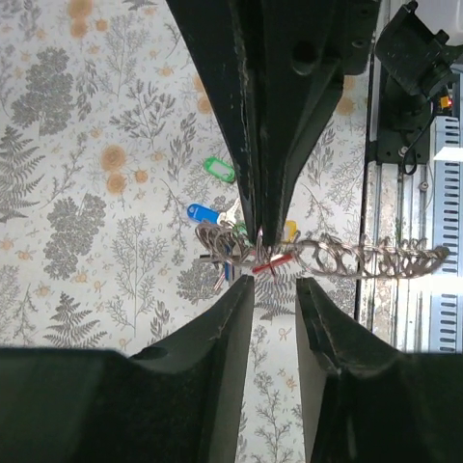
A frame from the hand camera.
(1) Is the green-tagged key at 215,166 right of the gripper or left of it?
Solution: Left.
(2) How much further along its pointing direction must the tool tip go to reach the level of the green-tagged key at 215,166 (inches)?
Solution: 13.3 in.
(3) Left of the end effector or right of it, where's the blue-tagged key at 198,212?
Solution: Left.
(4) What is the remaining forward travel for the fingers to reach the blue-tagged key at 198,212 (inches)?
Solution: 10.8 in.
